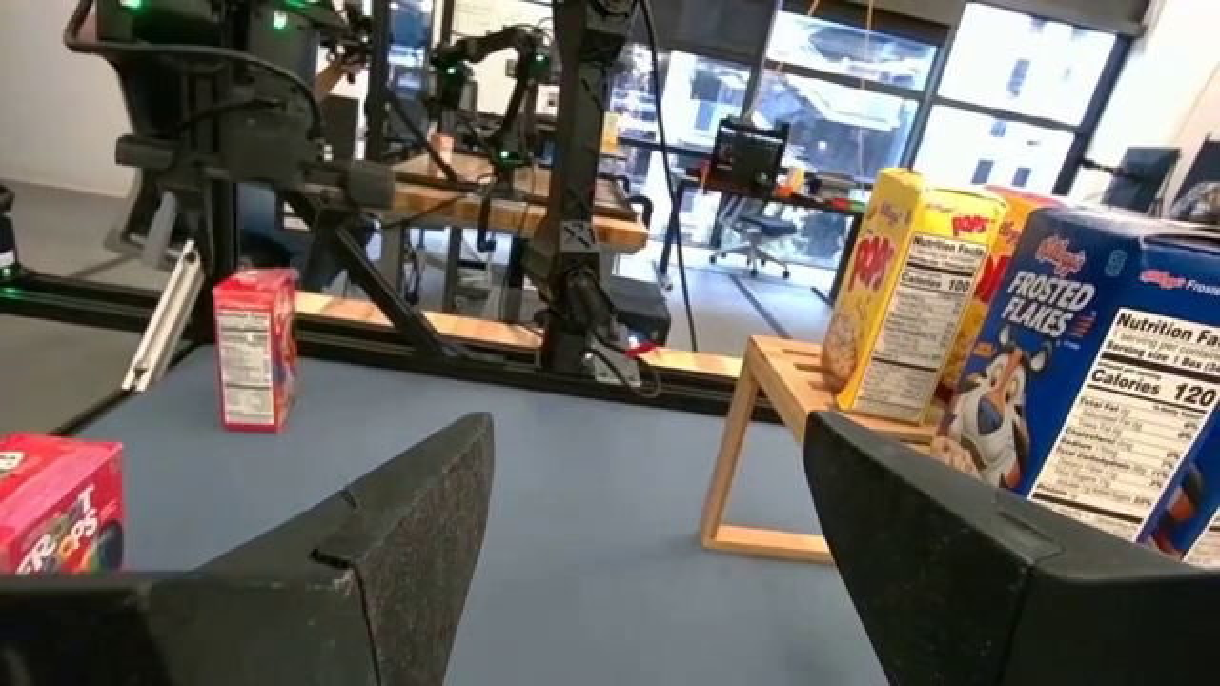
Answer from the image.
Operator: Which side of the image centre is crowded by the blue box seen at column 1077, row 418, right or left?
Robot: right
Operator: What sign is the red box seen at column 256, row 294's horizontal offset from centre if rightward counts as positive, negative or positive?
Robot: negative
